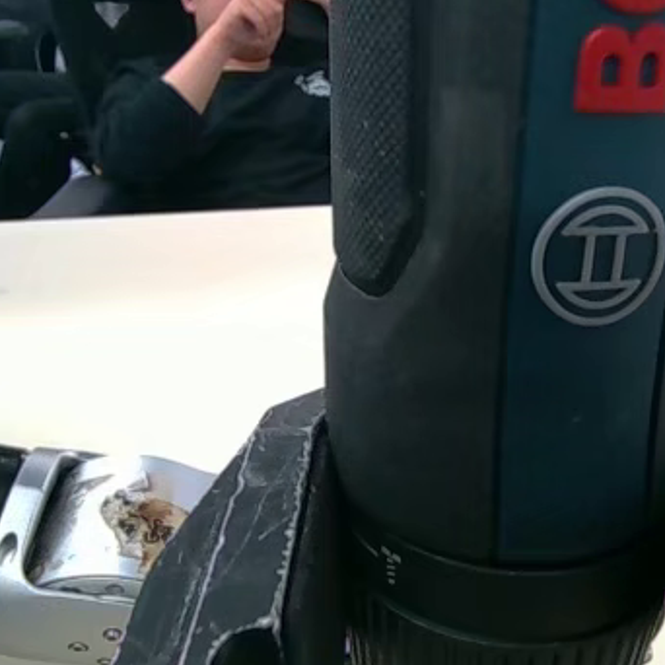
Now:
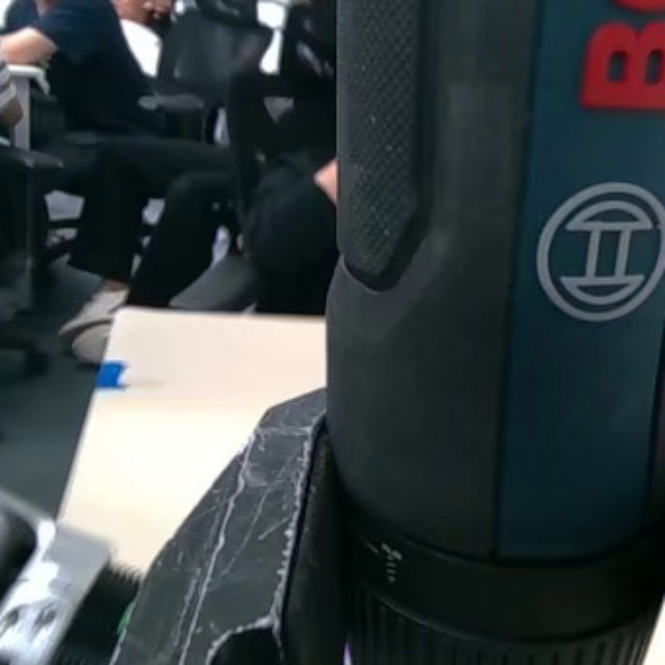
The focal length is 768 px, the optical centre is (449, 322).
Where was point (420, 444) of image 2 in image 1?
on the gripper
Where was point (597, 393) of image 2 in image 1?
on the gripper
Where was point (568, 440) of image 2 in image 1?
on the gripper
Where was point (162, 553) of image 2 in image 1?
on the gripper
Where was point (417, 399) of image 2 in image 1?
on the gripper
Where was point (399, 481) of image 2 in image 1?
on the gripper
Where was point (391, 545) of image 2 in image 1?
on the gripper
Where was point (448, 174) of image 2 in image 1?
on the gripper
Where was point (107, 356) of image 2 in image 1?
out of view
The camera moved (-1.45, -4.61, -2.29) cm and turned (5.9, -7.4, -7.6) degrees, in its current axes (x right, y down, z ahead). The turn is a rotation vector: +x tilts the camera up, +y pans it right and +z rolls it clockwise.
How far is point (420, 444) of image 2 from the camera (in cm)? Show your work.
Same point in image 1: it moves with the camera, so can't triangulate
Estimated depth ≈ 6.7 cm
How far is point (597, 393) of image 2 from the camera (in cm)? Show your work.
Same point in image 1: it moves with the camera, so can't triangulate
Estimated depth ≈ 6.5 cm
